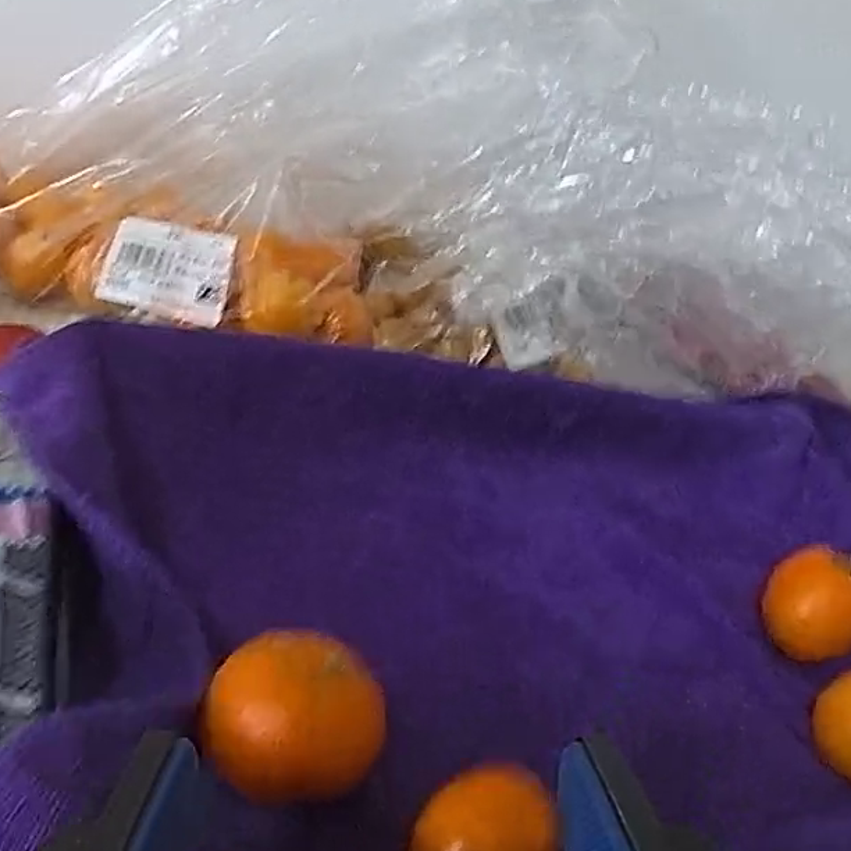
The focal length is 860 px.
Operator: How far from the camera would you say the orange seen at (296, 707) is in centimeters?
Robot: About 18.1 centimetres.
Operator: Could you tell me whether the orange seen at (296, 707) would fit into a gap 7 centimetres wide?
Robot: Yes.
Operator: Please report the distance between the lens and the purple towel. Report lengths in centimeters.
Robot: About 29.1 centimetres.
